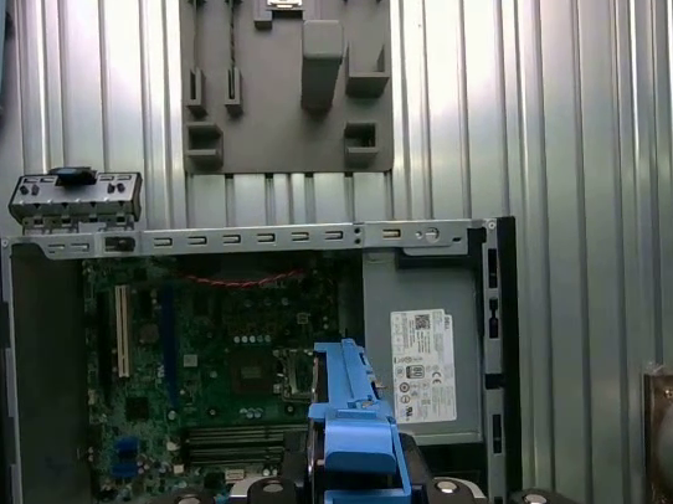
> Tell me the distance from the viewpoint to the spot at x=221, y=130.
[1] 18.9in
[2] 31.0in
1
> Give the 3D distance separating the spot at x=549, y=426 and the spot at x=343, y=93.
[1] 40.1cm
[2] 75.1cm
1
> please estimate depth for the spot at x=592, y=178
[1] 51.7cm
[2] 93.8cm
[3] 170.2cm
1
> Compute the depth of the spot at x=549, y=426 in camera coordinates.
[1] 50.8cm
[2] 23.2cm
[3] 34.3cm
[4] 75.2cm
1
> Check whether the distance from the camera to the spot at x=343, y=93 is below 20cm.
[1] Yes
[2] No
2
